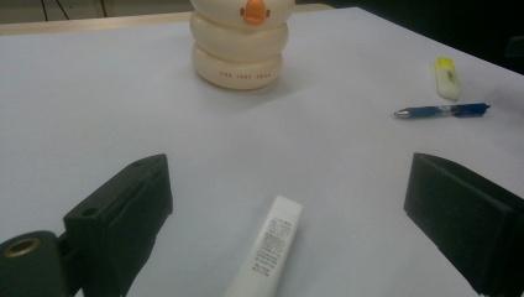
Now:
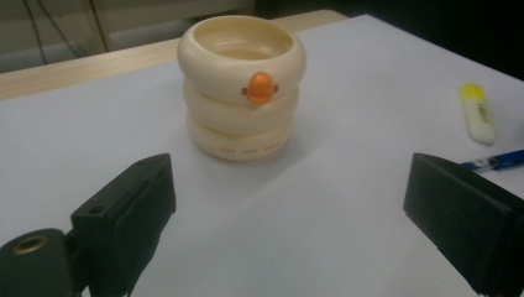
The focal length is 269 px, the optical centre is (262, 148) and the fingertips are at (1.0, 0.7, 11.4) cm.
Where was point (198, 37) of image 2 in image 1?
out of view
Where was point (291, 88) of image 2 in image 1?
[281, 21]
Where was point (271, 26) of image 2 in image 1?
out of view
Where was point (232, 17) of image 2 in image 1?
out of view
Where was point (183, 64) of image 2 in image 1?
out of view
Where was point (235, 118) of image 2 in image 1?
[233, 41]
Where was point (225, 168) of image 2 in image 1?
[222, 95]
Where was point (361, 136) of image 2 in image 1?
[343, 85]
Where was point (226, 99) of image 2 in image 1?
[227, 23]
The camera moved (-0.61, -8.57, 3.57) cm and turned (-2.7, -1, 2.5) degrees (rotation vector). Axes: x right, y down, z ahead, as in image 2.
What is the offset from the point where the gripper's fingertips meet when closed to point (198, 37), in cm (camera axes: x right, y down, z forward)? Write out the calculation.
In image 1: out of view, so can't triangulate
Estimated depth ≈ 22.0 cm
Right of the camera = (x − centre x) × depth ÷ focal length = (198 − 262) × 22.0 ÷ 269 = -5.2 cm
Down from the camera = (y − centre y) × depth ÷ focal length = (37 − 148) × 22.0 ÷ 269 = -9.1 cm
Offset = (right, down, depth) − fingertips = (-5.2, -9.1, 22.0) − (1.0, 0.7, 11.4) = (-6.2, -9.8, 10.6) cm
Between the fingers? no
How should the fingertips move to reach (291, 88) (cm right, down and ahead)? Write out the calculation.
In image 1: (281, 21)
Lens distortion: small
With the camera's turn undone = (281, 21) rotated by (2.7, 1, -2.5) degrees = (280, 4)
Disparity in y = 4 − 88 = -84 px
Pixels from centre = 4 − 148 = -144 px
Depth = (focal length × move down − pixels from centre × move ahead) ÷ disparity = (269 × (-8.57) − (-144) × 3.57) ÷ (-84) = (-2305.33 − (-514.08)) ÷ (-84) = -1791.25 ÷ (-84) = 21.3 cm
Right of the camera = (x − centre x) × depth ÷ focal length = (291 − 262) × 21.3 ÷ 269 = 2.3 cm
Down from the camera = (y − centre y) × depth ÷ focal length = (88 − 148) × 21.3 ÷ 269 = -4.8 cm
Offset = (right, down, depth) − fingertips = (2.3, -4.8, 21.3) − (1.0, 0.7, 11.4) = (1.3, -5.5, 9.9) cm
Between the fingers? no
